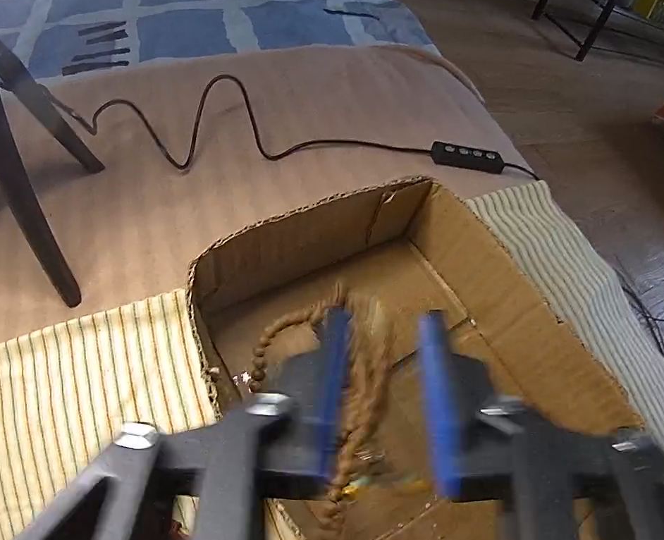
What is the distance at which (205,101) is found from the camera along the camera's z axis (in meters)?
0.36

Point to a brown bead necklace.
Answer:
(353, 388)

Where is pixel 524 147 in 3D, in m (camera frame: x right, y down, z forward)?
(0.471, -0.294, 0.961)

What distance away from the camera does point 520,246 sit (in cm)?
32.8

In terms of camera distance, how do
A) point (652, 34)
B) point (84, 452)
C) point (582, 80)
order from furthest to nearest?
point (652, 34) → point (582, 80) → point (84, 452)

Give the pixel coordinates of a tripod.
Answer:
(1, 120)

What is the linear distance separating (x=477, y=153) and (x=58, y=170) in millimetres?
370

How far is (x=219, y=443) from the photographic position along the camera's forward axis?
74mm

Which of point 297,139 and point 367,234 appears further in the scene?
point 297,139

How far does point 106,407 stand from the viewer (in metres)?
0.22

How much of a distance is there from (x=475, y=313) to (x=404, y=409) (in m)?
0.08

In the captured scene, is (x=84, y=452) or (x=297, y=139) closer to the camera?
(x=84, y=452)

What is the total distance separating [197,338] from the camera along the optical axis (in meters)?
0.19

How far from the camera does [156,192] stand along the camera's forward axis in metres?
0.31

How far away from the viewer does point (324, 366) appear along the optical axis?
3.89 inches

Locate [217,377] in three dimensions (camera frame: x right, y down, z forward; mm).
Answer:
(-53, 50, 190)

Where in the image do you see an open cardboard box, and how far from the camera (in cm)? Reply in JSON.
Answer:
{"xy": [494, 254], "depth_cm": 25.1}

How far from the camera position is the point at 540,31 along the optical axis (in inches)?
56.34

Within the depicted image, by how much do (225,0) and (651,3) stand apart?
6.177 feet

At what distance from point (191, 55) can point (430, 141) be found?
10.91 inches
